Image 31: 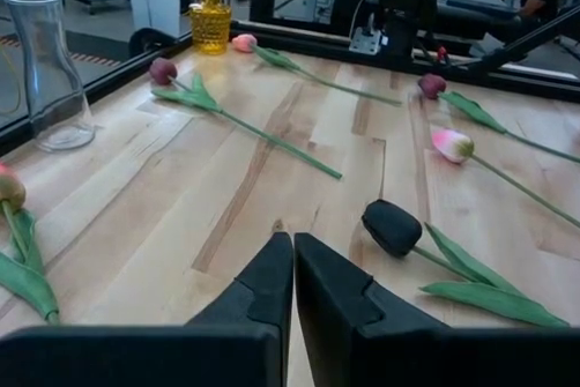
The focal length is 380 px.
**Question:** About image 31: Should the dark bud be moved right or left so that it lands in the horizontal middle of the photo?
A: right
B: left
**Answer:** B

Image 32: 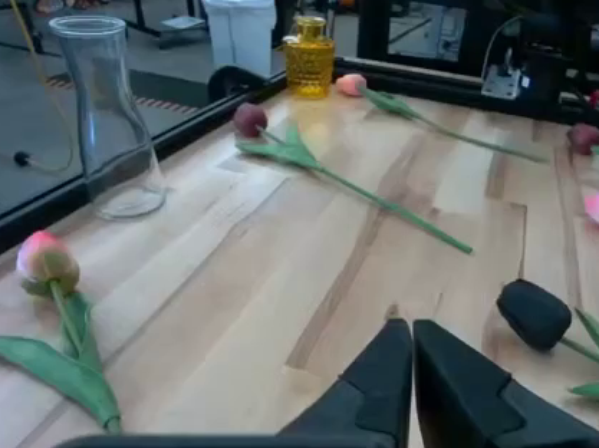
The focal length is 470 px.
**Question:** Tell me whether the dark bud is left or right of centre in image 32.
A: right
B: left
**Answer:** A

